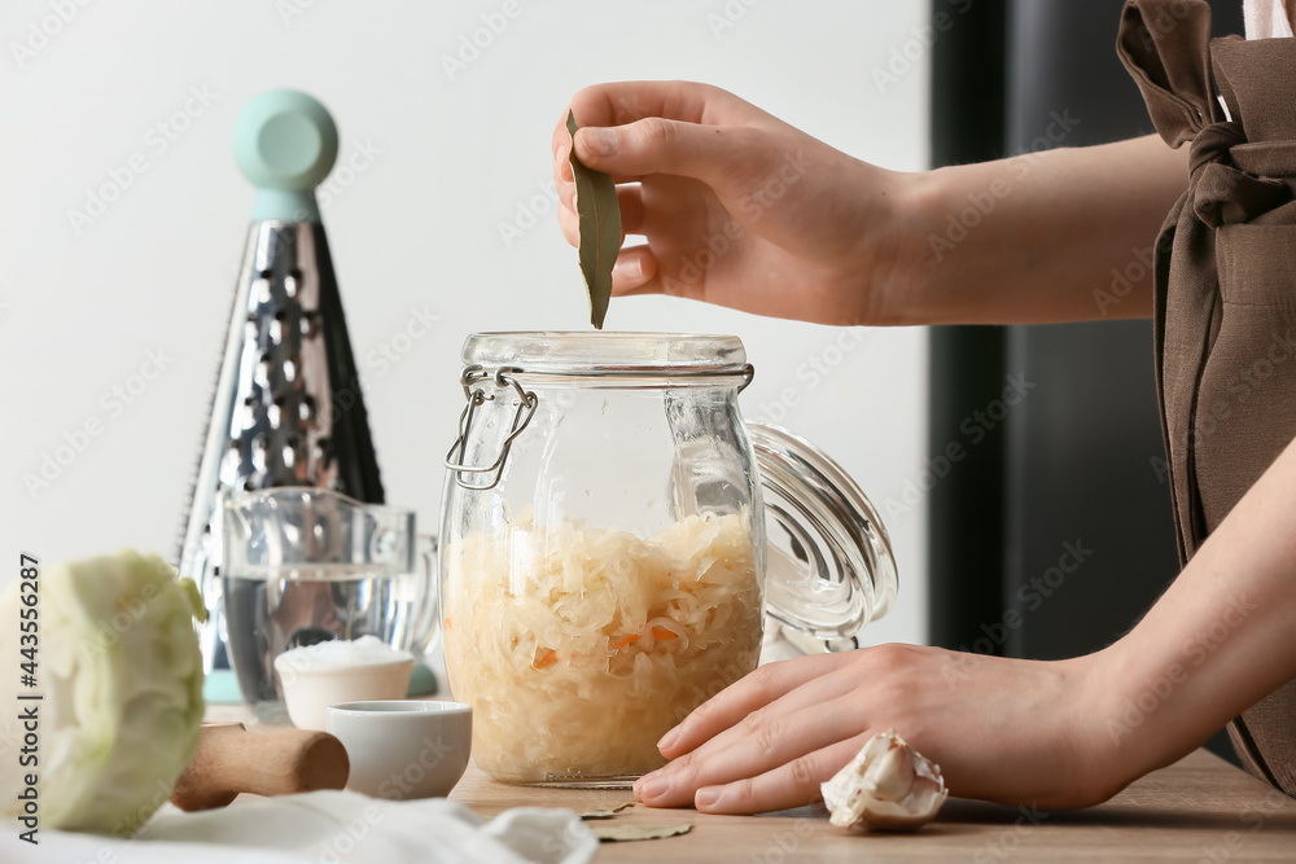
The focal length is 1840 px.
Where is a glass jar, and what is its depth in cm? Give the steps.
Location: (631, 547)
Edges: (484, 768), (748, 364)
Size in pixels = √((748 - 484)² + (768 - 364)²) = 483 px
Physical size ≈ 17.7 cm
Depth = focal length × physical size / size in pixels = 1840 × 17.7 / 483 = 67.4 cm
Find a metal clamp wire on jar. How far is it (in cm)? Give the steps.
Location: (517, 422)
Edges: (450, 446), (748, 363)
Size in pixels = √((748 - 450)² + (446 - 363)²) = 309 px
Physical size ≈ 11.6 cm
Depth = focal length × physical size / size in pixels = 1840 × 11.6 / 309 = 69.1 cm
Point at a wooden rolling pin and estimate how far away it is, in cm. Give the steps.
Location: (258, 764)
Edges: (175, 781), (345, 754)
Size in pixels = √((345 - 175)² + (781 - 754)²) = 172 px
Physical size ≈ 5.5 cm
Depth = focal length × physical size / size in pixels = 1840 × 5.5 / 172 = 58.8 cm
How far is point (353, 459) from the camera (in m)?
0.99
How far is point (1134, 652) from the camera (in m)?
0.59
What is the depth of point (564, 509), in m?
0.66
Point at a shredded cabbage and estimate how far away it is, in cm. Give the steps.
Location: (595, 639)
Edges: (455, 691), (758, 579)
Size in pixels = √((758 - 455)² + (691 - 579)²) = 323 px
Physical size ≈ 11.5 cm
Depth = focal length × physical size / size in pixels = 1840 × 11.5 / 323 = 65.5 cm
